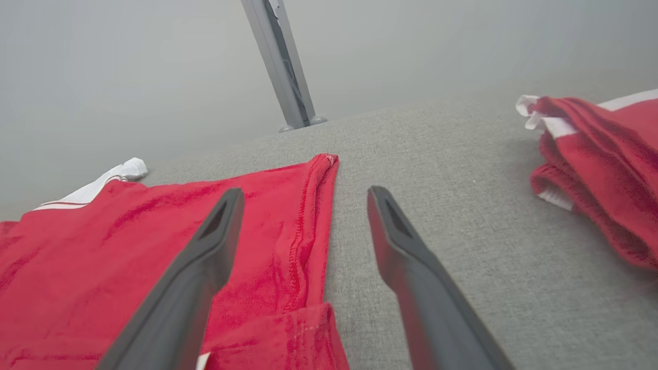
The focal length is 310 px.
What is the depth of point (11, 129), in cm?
76.1
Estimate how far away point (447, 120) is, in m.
0.30
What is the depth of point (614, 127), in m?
0.14
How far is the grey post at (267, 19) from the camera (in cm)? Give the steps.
Actual span ≈ 7.2 cm
Edge pixels: (251, 25), (286, 14)
Span in pixels = √((286 - 251)² + (25 - 14)²) = 37 px
Distance = focal length · actual span / span in pixels = 310 · 7.2 / 37 = 60.3 cm
